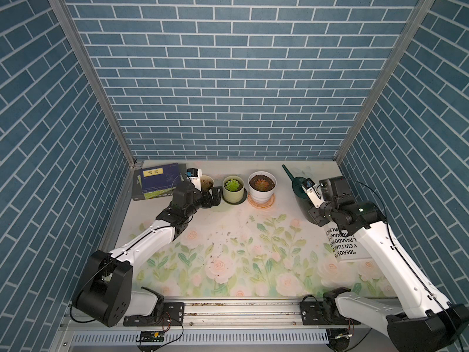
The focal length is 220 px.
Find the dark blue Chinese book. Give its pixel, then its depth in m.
(154, 178), 1.050 m
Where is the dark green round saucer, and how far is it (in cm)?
(245, 197), 106.1 cm
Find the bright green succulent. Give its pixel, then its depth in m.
(232, 184), 1.007 m
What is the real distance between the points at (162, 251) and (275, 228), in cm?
49.7
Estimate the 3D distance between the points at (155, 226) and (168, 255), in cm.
36.6
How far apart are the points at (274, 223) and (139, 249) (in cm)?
64.2
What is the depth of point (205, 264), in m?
0.868
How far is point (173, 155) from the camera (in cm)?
125.0
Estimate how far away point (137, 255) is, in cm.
47.7
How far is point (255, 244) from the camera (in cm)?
92.4
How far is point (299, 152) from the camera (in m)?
1.241
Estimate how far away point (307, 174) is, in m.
1.188
